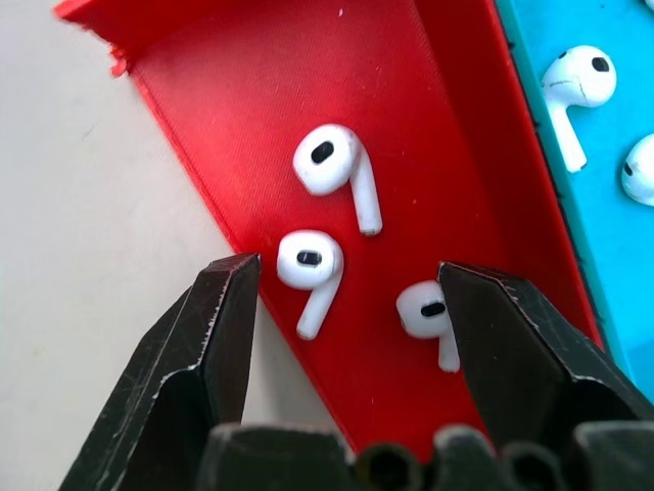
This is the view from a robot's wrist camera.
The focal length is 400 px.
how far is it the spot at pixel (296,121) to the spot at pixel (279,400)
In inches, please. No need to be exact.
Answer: 3
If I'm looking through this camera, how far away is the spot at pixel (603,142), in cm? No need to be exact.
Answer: 11
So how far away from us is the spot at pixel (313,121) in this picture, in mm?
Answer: 107
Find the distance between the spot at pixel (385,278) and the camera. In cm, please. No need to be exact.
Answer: 11
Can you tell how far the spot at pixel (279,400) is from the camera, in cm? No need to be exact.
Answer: 12
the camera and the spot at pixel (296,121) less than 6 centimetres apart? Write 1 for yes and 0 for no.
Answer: 0
